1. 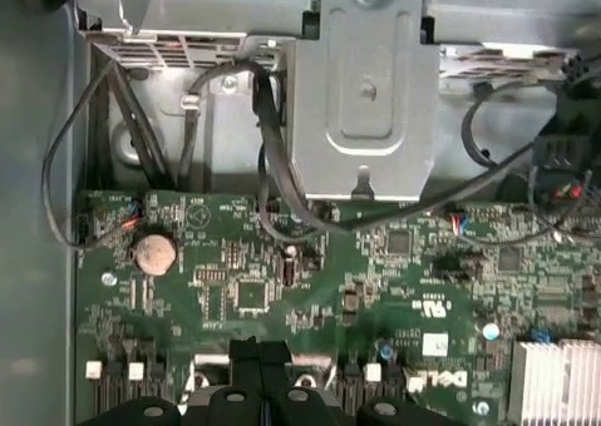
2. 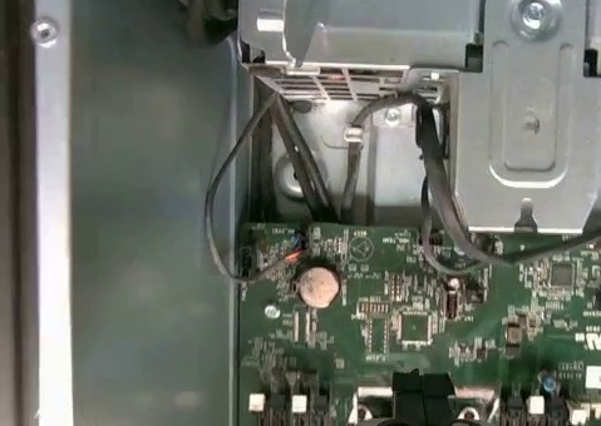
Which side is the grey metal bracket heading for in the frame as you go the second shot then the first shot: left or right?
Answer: Left
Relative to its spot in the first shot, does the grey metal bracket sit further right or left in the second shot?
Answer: Right
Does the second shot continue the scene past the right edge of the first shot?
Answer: No
